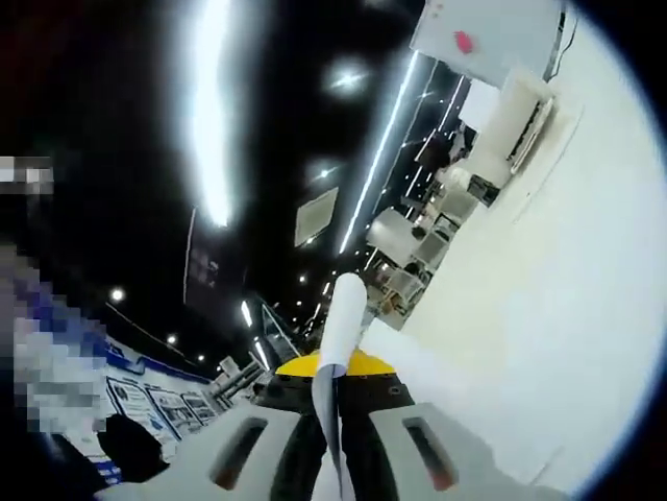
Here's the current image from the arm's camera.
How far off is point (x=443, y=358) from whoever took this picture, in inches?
~9.4 inches
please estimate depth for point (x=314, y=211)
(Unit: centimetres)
~334.7 centimetres
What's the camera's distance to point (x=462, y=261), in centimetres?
~52.0 centimetres
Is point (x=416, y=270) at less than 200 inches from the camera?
yes
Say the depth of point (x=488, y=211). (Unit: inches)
~22.1 inches
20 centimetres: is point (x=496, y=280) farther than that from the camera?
yes
